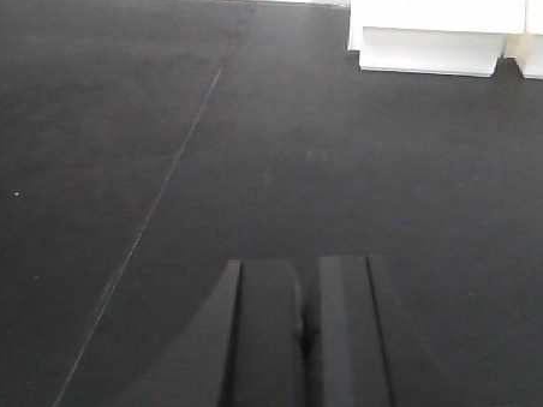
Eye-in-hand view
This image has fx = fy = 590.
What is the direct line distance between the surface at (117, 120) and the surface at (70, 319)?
They're about 0.214 m apart.
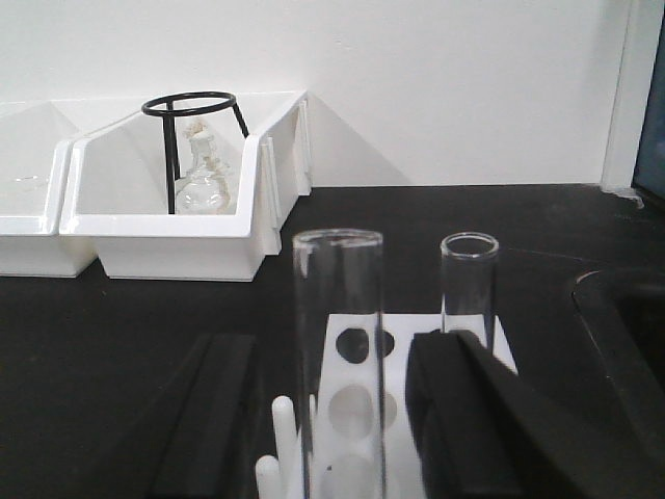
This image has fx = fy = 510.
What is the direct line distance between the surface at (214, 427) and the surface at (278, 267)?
They're about 0.359 m apart.
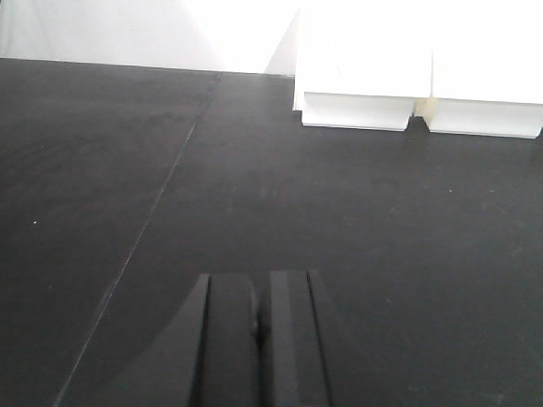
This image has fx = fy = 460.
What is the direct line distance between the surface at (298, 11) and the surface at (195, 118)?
They're about 0.259 m apart.
